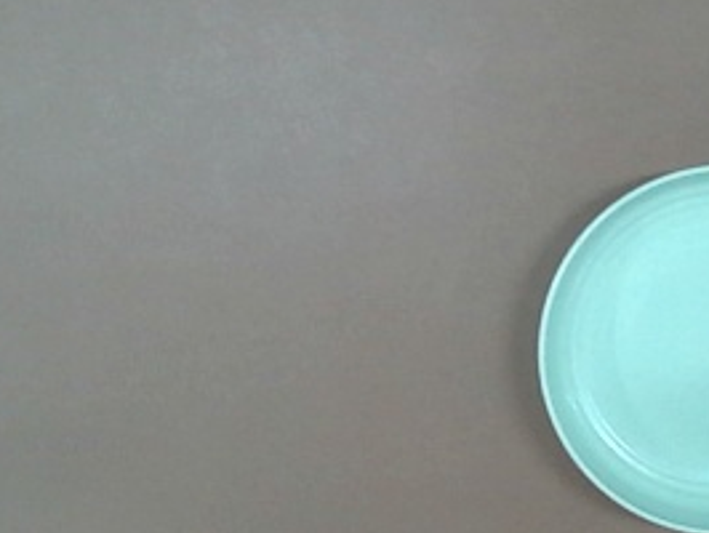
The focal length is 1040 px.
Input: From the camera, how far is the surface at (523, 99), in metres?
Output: Somewhere near 0.551 metres.
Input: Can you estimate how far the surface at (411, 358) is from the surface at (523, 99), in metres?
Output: Close to 0.155 metres.
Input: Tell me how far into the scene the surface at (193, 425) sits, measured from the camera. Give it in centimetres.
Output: Around 61.0 centimetres.
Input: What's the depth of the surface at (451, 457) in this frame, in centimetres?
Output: I'd say 57.9 centimetres.
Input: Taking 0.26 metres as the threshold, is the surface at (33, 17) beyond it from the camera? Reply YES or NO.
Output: YES
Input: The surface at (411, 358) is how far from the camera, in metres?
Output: The camera is 0.579 metres from the surface at (411, 358).
